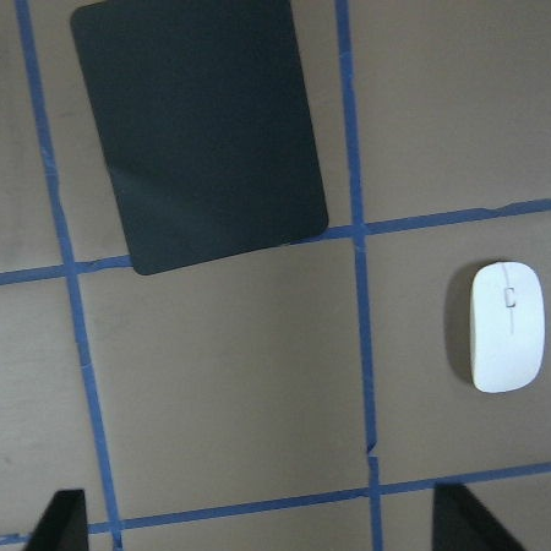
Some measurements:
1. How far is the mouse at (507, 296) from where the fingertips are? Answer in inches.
Close to 15.1 in.
